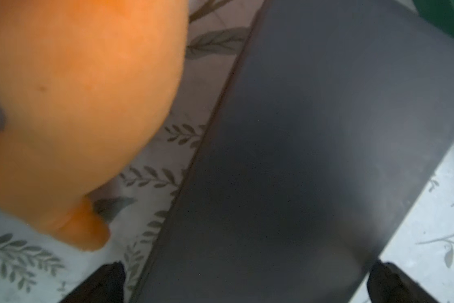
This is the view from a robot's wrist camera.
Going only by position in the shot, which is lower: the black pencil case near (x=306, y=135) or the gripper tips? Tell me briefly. The gripper tips are lower in the shot.
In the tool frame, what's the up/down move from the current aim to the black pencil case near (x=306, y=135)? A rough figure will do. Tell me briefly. Offset is 50 mm up.
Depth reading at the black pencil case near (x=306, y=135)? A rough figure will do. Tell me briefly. Depth: 78 mm.
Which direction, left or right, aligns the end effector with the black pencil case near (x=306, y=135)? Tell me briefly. Right, judging by the image.
